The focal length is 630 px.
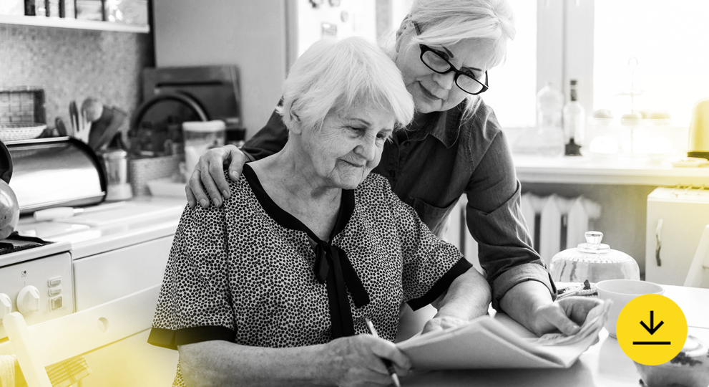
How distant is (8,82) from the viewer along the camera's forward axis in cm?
243

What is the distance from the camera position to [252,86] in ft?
9.13

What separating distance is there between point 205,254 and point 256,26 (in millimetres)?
1838

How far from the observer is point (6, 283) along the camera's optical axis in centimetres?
170

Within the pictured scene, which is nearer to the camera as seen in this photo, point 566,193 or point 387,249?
point 387,249

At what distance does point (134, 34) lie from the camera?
296cm

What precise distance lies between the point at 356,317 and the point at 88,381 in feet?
1.69

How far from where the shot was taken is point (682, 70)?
2.80 meters

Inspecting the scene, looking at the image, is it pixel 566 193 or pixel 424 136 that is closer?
pixel 424 136

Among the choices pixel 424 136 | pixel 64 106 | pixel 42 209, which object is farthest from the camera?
pixel 64 106

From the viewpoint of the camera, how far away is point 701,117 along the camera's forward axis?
247 centimetres

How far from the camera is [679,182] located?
2.47 m

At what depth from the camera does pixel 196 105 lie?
2.84 meters

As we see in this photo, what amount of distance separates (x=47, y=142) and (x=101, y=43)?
0.70 metres

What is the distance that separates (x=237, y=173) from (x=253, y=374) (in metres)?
0.38

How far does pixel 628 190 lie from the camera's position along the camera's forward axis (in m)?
2.79

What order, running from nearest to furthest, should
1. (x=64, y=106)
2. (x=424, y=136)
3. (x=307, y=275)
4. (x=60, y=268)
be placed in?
(x=307, y=275)
(x=424, y=136)
(x=60, y=268)
(x=64, y=106)

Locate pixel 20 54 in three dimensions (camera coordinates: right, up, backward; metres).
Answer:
(-1.30, 0.54, -2.46)

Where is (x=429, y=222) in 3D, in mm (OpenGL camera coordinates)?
(183, -71, -1547)

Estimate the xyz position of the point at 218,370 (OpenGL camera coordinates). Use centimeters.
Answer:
(-22, -28, -101)

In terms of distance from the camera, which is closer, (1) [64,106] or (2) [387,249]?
(2) [387,249]

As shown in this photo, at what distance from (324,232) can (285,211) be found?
0.30 feet

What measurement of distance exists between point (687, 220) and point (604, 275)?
3.29 feet
